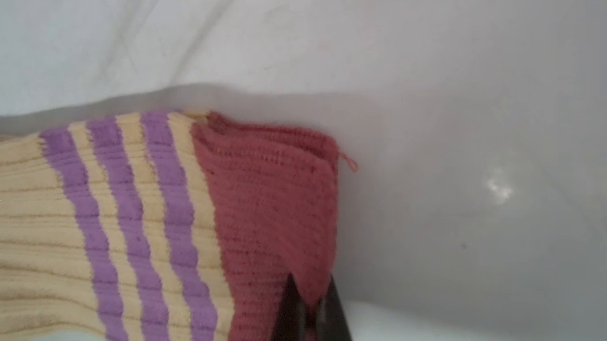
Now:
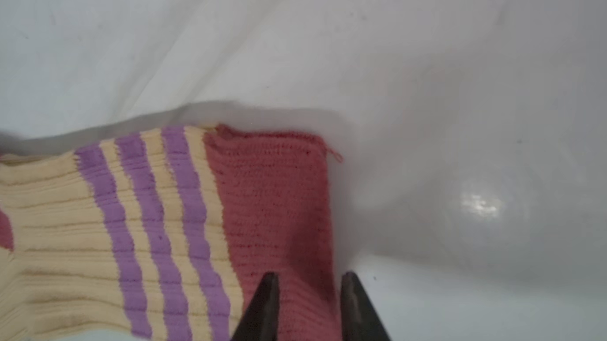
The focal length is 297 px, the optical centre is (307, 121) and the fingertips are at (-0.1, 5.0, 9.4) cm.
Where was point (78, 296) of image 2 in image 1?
[47, 294]
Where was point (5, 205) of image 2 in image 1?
out of view
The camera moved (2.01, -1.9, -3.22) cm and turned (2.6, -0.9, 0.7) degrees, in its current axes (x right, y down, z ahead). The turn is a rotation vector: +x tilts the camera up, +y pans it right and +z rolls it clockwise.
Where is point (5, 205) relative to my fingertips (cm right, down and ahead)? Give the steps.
Match in image 1: out of view, so can't triangulate
Estimated depth ~ 13.8 cm
Right of the camera ~ -14.1 cm
Down from the camera ~ 3.7 cm
Offset = (right, down, depth) - fingertips = (-14.1, 3.7, 13.8) - (-0.1, 5.0, 9.4) = (-14.0, -1.3, 4.4) cm
Between the fingers? no
